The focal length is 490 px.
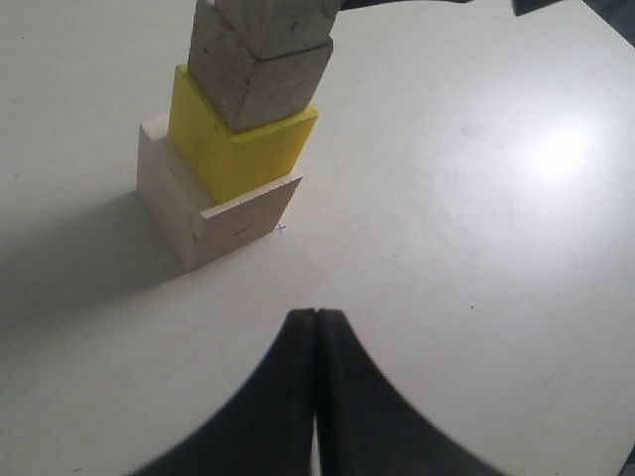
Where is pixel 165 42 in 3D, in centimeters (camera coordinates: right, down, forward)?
(-14.5, -16.7, 47.3)

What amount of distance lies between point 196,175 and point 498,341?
0.938 feet

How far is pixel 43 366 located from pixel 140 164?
0.14 metres

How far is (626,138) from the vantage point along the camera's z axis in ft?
2.10

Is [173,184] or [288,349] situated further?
[173,184]

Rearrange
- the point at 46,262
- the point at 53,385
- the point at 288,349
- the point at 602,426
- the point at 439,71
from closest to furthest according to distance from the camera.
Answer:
the point at 288,349
the point at 53,385
the point at 46,262
the point at 602,426
the point at 439,71

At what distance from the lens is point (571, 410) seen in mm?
404

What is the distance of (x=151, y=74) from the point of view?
0.45 metres

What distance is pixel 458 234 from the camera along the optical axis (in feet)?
1.52

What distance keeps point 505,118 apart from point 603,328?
0.25 m

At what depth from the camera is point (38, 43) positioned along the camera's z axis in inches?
16.74

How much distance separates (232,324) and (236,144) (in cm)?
15.1

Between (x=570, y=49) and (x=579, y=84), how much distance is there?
7.6 centimetres

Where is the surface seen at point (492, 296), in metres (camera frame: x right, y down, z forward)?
(0.158, 0.071, 0.438)

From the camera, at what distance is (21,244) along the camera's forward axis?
33.4 cm

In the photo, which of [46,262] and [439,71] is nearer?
[46,262]

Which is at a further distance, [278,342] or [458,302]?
[458,302]

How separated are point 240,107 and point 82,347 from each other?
0.19 m

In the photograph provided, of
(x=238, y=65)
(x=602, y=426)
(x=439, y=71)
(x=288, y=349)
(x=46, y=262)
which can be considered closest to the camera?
(x=288, y=349)

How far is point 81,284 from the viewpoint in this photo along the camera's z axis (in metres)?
0.33

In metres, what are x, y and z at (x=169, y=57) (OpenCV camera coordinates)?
(-0.138, -0.150, 0.464)

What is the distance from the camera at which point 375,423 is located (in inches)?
2.79

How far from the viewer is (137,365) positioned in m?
0.32
